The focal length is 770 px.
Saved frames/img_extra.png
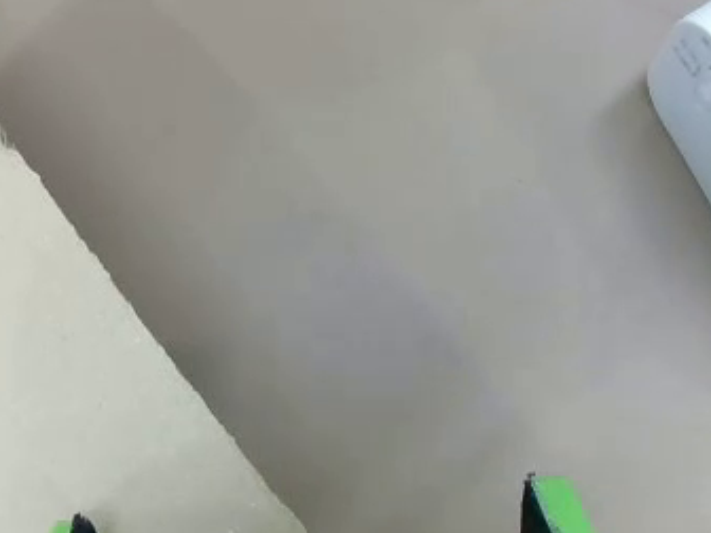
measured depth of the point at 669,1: 26 cm.
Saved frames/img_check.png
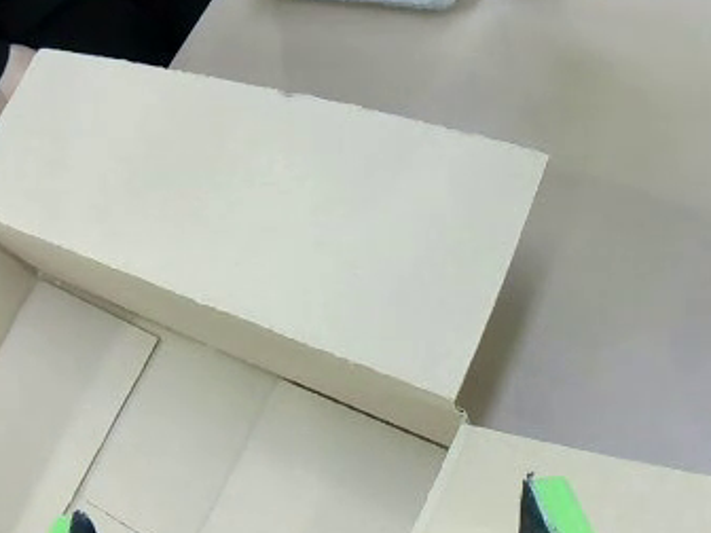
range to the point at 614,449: 39 cm.
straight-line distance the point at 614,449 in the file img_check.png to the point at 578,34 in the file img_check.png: 28 cm.
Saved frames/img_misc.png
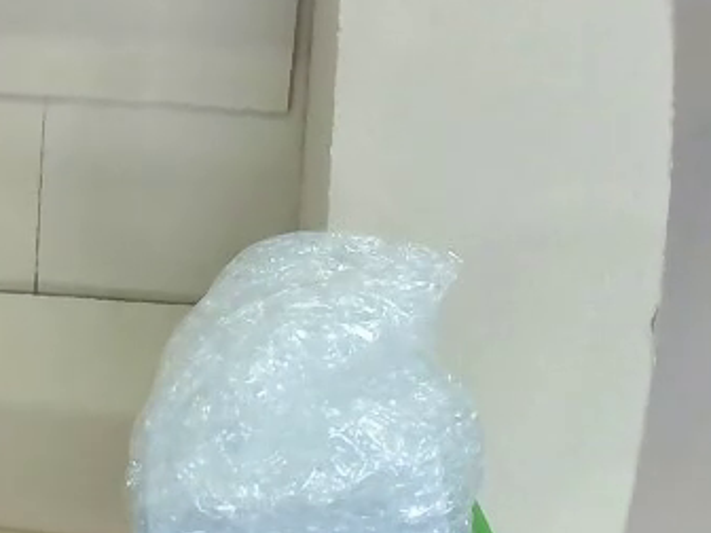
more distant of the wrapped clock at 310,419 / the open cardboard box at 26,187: The open cardboard box.
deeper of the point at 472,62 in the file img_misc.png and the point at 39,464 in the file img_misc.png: The point at 39,464 in the file img_misc.png.
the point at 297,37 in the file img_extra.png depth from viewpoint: 27 cm.
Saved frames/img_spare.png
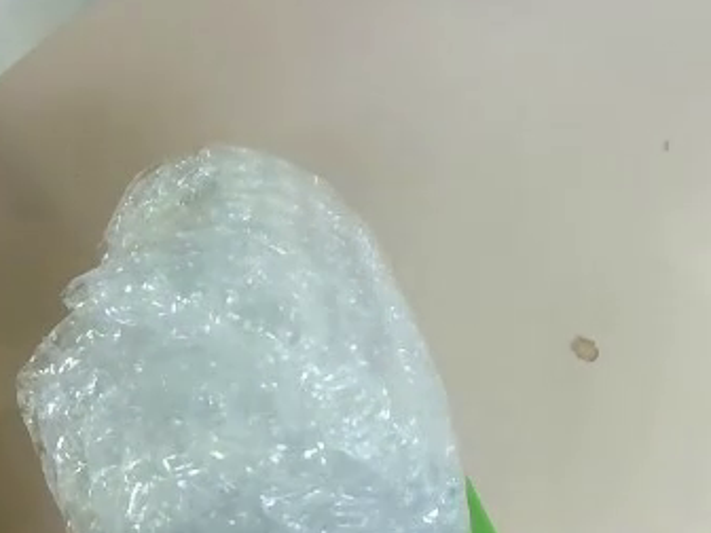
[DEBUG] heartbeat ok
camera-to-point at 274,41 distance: 28 cm.
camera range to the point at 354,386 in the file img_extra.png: 25 cm.
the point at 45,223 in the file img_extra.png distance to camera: 15 cm.
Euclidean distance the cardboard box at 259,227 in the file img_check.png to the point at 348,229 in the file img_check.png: 5 cm.
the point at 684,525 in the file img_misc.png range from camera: 40 cm.
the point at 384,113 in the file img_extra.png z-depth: 26 cm.
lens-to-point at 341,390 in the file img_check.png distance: 40 cm.
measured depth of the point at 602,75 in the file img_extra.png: 26 cm.
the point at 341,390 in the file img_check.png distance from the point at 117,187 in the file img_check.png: 17 cm.
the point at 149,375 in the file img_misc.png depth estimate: 35 cm.
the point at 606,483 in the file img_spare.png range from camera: 37 cm.
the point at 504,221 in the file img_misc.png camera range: 26 cm.
